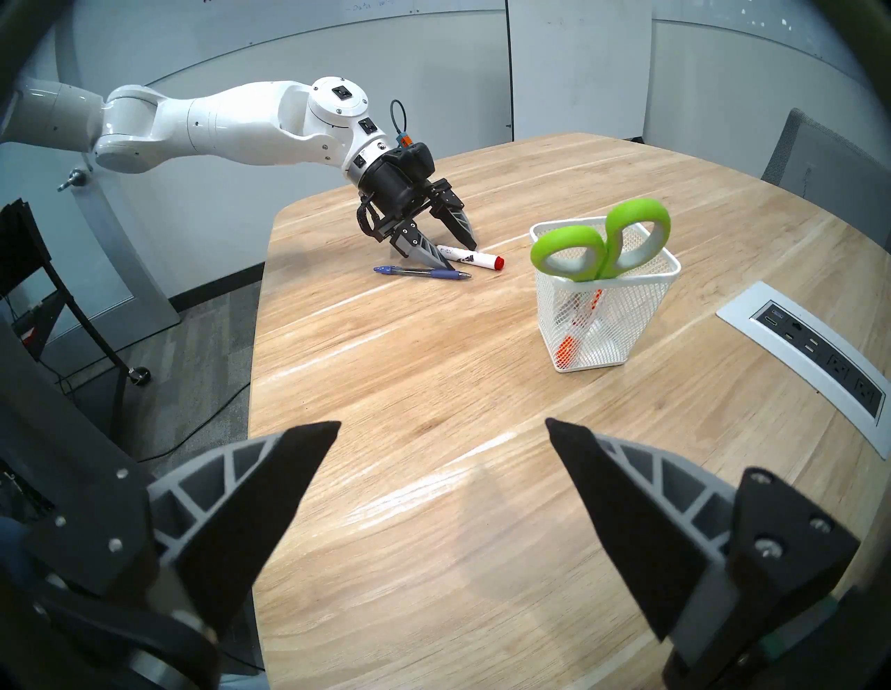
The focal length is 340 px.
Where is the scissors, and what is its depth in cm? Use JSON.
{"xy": [601, 262], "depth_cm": 20.1}
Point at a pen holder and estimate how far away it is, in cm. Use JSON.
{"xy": [592, 322], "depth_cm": 25.7}
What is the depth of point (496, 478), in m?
0.245
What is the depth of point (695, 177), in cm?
63.2
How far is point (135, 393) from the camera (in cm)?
142.5
